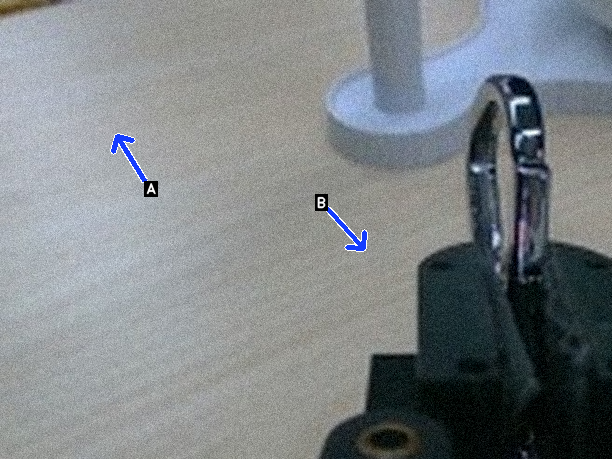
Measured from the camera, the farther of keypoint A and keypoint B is keypoint A.
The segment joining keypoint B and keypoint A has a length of five inches.
